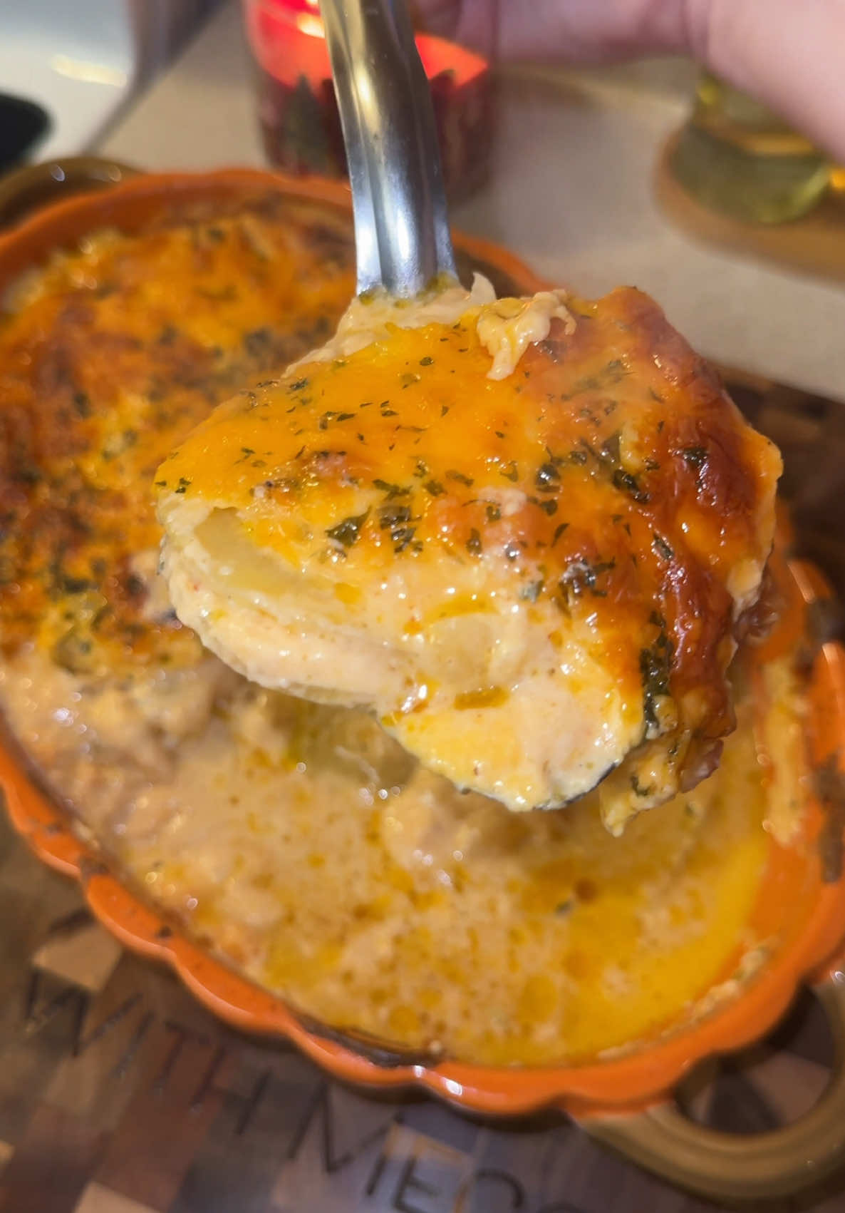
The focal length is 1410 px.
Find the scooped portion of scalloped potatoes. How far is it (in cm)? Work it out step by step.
Position in the image: (490, 539)
Opposite edges: (165, 466), (757, 597)
Span in pixels = √((757 - 165)² + (597 - 466)²) = 606 px
True span ≈ 9.5 cm
Distance from the camera = focal length · true span / span in pixels = 1410 · 9.5 / 606 = 22.1 cm
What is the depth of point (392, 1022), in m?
0.264
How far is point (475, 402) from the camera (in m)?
0.224
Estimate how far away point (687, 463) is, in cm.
22.5
